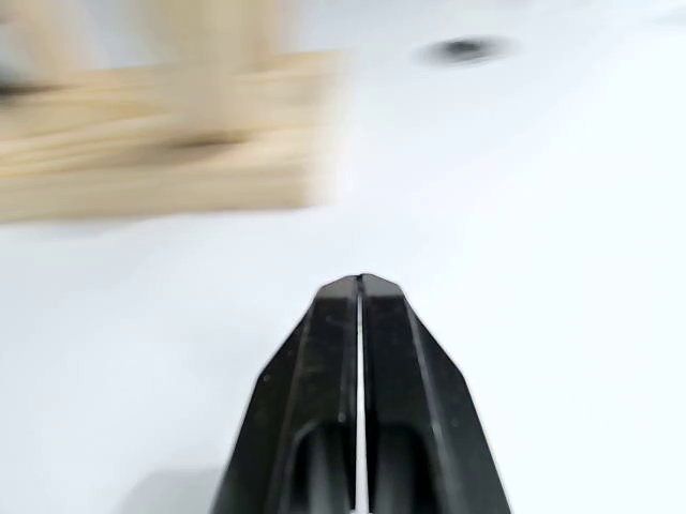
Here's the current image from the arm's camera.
point (354, 286) or point (386, 357) farther away ... point (354, 286)
closer one (point (479, 49), point (366, 277)) ... point (366, 277)
camera depth of point (492, 478) ... 2.1 in
estimated depth of point (486, 453) ... 2.2 in
distance from point (492, 478) to point (479, 49) ... 13.5 in
